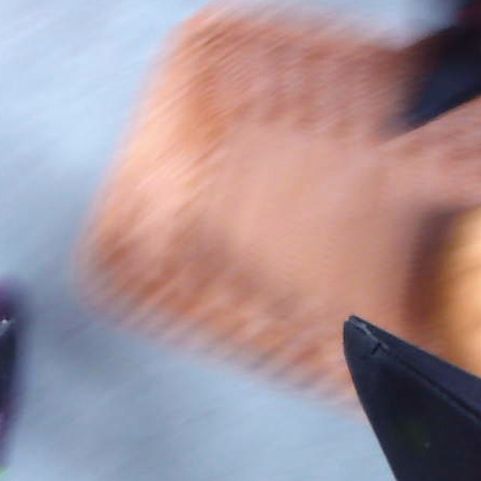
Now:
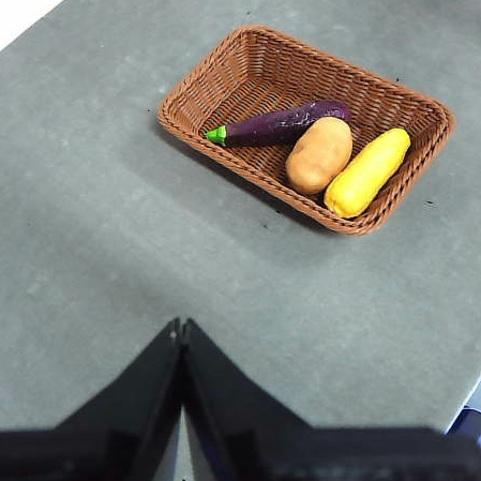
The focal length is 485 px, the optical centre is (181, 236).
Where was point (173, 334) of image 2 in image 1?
on the gripper
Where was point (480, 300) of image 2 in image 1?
out of view
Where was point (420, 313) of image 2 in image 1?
out of view
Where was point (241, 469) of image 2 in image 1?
on the gripper
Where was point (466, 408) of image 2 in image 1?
out of view
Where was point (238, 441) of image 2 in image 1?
on the gripper
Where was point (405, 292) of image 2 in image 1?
out of view
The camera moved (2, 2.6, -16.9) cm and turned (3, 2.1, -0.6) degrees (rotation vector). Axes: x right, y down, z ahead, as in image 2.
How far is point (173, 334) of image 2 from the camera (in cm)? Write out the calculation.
Match in image 1: it moves with the camera, so can't triangulate
Estimated depth ≈ 11.7 cm
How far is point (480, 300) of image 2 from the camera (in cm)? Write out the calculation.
Match in image 1: out of view, so can't triangulate
Estimated depth ≈ 49.3 cm
